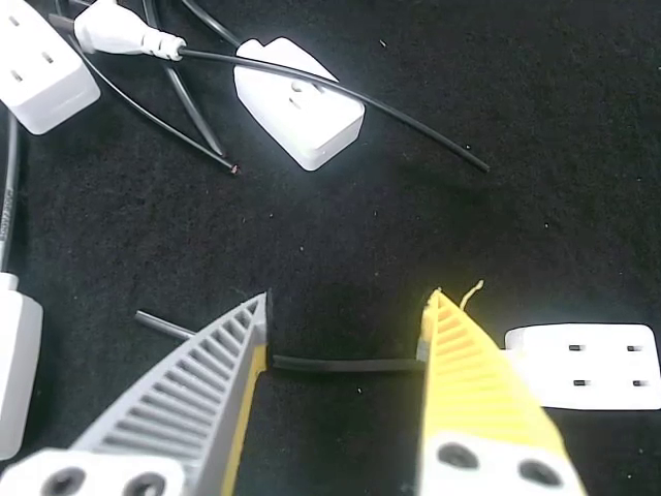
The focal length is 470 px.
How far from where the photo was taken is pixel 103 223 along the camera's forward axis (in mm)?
171

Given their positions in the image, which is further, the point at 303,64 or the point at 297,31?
the point at 297,31

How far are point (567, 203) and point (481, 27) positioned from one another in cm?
9.5

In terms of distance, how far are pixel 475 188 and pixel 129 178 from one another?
13.9 centimetres

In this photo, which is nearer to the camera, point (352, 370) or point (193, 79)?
point (352, 370)

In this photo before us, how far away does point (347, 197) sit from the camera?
188 mm

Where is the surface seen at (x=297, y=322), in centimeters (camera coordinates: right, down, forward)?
(-0.7, 2.9, 16.9)

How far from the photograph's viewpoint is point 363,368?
0.167m

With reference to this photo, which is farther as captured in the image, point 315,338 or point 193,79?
point 193,79

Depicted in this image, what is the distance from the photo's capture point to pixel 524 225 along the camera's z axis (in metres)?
0.196

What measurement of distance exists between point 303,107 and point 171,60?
0.057m

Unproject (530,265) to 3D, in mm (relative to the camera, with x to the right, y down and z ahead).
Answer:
(86, 10, 190)

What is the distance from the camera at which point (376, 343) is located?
0.171m

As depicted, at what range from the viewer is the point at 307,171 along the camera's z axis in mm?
189

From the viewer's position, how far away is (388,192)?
191mm

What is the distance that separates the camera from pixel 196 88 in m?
0.194

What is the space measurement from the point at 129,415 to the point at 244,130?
13.7 cm

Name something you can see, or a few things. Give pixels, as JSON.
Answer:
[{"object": "thin black cable", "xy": [346, 364]}]
